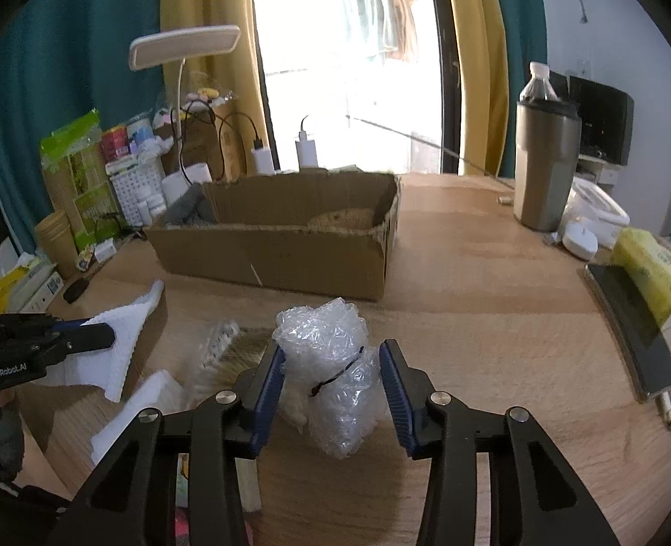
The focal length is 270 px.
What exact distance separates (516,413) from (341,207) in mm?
269

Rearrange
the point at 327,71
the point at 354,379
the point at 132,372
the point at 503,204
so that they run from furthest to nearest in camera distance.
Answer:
the point at 327,71 > the point at 503,204 > the point at 132,372 > the point at 354,379

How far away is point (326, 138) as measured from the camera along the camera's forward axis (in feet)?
6.186

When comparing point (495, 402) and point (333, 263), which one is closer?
point (495, 402)

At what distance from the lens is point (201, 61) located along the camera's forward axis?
0.433 m

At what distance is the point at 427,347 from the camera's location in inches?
7.01

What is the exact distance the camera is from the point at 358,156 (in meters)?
1.936

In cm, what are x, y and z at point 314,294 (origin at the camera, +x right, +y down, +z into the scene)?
(-1.8, 1.8, 23.6)

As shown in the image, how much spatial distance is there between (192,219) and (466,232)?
0.328 meters

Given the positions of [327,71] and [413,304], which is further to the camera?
[327,71]

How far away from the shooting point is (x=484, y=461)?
0.352 feet

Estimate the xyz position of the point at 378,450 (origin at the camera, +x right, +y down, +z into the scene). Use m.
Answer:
(0.024, 0.098, 0.126)

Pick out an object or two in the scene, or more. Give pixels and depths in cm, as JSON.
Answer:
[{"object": "steel tumbler", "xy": [546, 162], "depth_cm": 22.1}]

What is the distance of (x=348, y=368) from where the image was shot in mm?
107

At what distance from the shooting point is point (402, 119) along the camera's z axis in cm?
152.5

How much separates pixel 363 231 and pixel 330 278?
0.054 metres

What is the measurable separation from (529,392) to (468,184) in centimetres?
37.0

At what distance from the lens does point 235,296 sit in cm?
24.5
